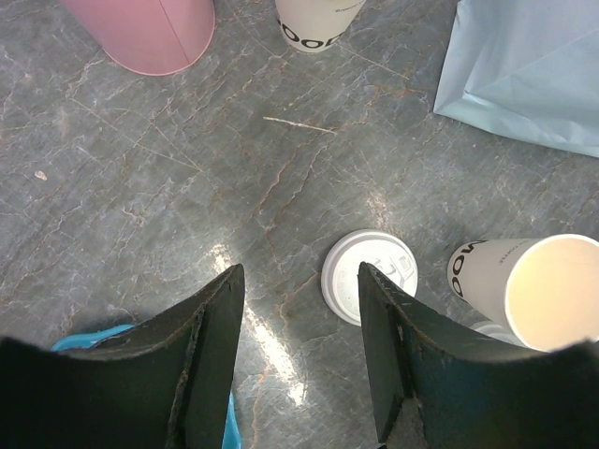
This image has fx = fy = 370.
Operator: Going 20 cm along the direction the fingers point: short of the white lid @ (377, 248) still?
Robot: no
Operator: The gripper needs to line up with the light blue bag @ (520, 74); what side-to-side move does that take?
Robot: 15 cm right
Operator: Compute the distance from the fingertips to the lidless white paper cup @ (535, 285).
Robot: ~25 cm
